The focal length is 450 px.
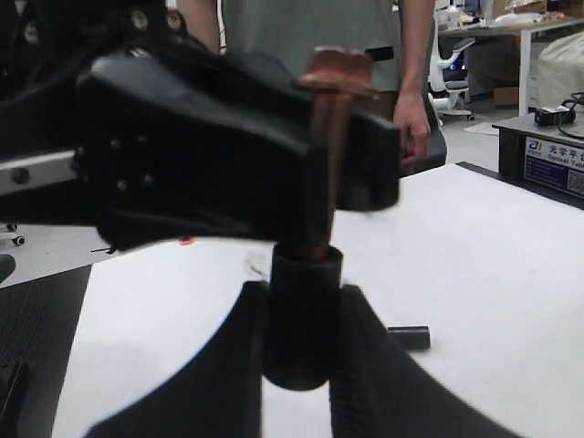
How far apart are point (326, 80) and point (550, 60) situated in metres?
3.36

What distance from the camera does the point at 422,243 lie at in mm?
524

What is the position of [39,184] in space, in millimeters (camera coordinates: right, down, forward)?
(-71, -4, 124)

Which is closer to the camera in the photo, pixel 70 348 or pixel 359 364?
pixel 359 364

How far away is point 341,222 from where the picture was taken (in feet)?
2.02

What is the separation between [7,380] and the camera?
0.41 metres

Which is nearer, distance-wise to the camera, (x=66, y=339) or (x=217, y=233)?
(x=217, y=233)

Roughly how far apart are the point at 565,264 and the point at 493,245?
72mm

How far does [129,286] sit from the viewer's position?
1.817ft

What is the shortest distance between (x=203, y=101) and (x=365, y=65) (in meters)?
0.04

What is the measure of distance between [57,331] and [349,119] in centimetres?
50.2

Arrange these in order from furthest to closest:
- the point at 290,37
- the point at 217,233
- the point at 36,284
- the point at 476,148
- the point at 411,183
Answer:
the point at 476,148
the point at 290,37
the point at 411,183
the point at 36,284
the point at 217,233

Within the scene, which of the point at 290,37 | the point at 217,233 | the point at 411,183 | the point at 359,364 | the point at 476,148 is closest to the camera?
the point at 359,364

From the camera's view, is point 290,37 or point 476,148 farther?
point 476,148

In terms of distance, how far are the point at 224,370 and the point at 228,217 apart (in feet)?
0.12

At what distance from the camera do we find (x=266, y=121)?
0.09 meters

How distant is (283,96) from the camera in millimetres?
126

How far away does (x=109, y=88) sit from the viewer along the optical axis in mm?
106

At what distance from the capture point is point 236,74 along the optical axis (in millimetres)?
137

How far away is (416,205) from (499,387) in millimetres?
328

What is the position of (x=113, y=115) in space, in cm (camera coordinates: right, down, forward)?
(-4.4, -2.1, 10.8)

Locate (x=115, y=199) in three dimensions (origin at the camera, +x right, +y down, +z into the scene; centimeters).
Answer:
(-4.9, 0.0, 12.0)

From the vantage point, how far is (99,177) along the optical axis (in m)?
0.12
